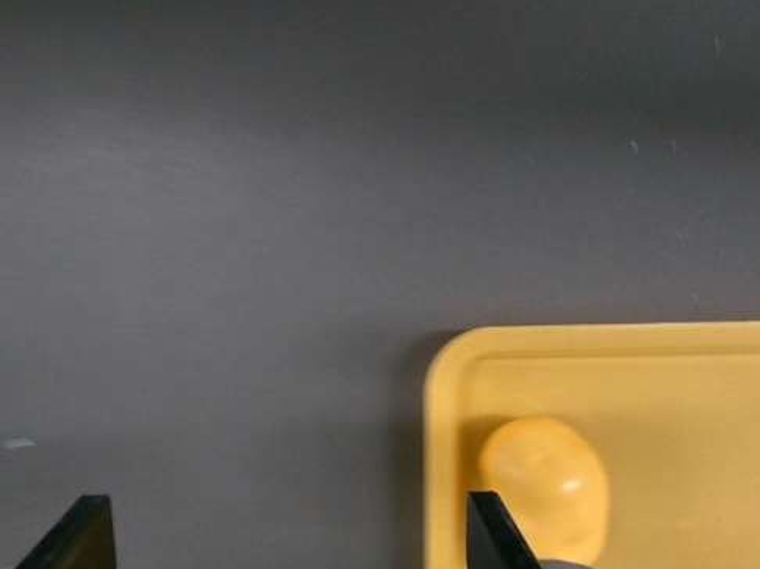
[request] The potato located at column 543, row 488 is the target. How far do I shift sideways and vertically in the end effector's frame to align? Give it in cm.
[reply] Move 13.1 centimeters right and 5.8 centimeters down.
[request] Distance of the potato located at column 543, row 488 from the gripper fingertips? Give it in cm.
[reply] 22.4 centimeters, roughly.
